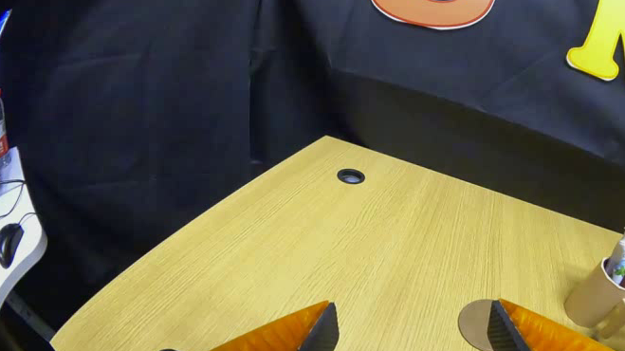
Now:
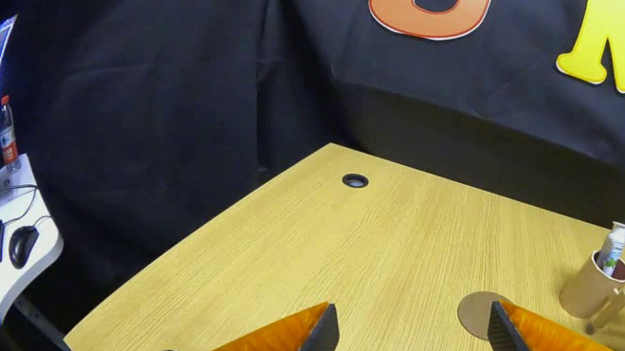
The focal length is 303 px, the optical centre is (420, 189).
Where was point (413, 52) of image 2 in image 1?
[416, 42]
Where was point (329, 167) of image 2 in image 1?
[324, 161]
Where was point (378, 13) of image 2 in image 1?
[380, 1]
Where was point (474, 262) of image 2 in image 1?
[476, 262]
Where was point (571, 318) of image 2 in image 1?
[576, 326]
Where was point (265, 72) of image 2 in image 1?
[260, 61]
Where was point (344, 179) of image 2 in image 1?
[339, 174]
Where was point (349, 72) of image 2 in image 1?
[348, 62]
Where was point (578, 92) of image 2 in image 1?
[588, 88]
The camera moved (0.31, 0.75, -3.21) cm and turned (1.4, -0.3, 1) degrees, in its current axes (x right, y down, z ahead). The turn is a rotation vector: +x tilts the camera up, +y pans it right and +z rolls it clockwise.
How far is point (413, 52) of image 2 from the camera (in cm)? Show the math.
Same point in image 1: (416, 42)
Lens distortion: too large to triangulate
Estimated depth ≈ 58.4 cm
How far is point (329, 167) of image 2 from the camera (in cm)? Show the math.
Same point in image 1: (324, 161)
Lens distortion: small
Corrected for the turn = (324, 161) rotated by (-1.4, 0.3, -1) degrees = (326, 170)
Shift in x = 326 - 329 = -3 px, too small to triangulate
Estimated depth ≈ 64.8 cm
